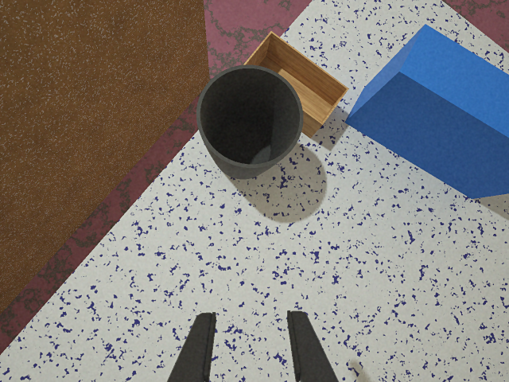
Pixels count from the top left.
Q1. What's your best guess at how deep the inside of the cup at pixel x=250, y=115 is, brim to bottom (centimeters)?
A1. 10.2 centimeters

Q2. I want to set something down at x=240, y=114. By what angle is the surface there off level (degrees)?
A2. 84 degrees

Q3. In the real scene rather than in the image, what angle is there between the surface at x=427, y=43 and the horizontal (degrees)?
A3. 0 degrees

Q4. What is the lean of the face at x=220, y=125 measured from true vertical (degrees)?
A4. 7 degrees

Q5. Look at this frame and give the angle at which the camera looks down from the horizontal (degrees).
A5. 80 degrees

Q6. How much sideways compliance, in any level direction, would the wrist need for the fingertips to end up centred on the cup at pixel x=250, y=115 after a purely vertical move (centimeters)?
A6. 13.0 centimeters

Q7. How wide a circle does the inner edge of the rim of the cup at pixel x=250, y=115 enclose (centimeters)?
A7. 8.0 centimeters

